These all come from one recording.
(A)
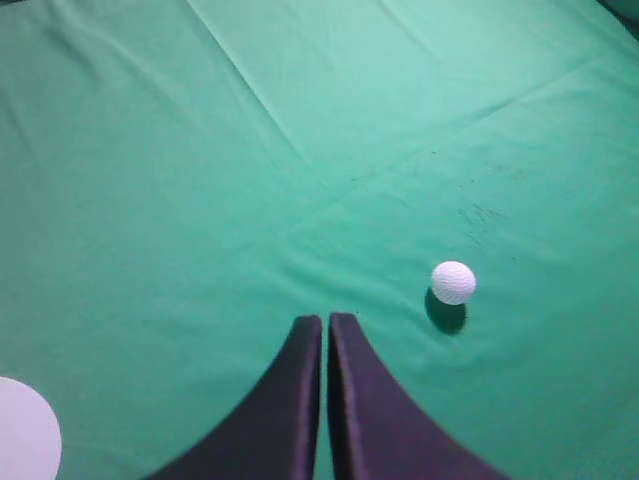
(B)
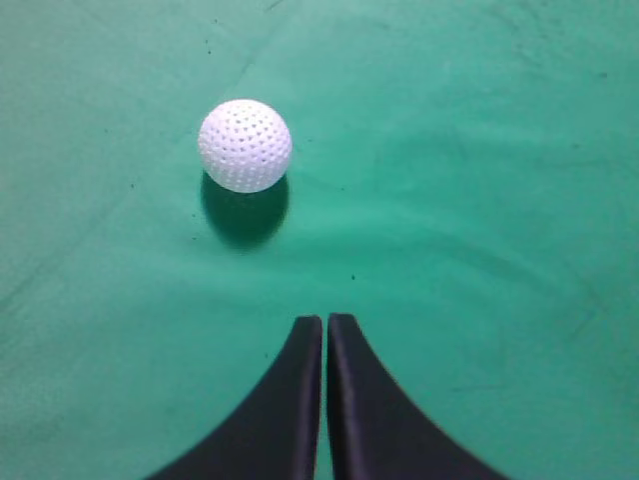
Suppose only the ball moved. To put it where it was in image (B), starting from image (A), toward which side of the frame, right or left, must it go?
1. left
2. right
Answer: 1
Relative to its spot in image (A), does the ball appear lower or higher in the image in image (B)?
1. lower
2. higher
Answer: 2
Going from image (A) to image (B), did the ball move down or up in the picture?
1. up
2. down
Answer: 1
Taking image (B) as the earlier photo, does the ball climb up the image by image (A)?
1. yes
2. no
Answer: 2
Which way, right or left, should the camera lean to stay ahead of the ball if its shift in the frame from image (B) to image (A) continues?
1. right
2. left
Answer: 1
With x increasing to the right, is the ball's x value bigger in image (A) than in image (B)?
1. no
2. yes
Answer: 2
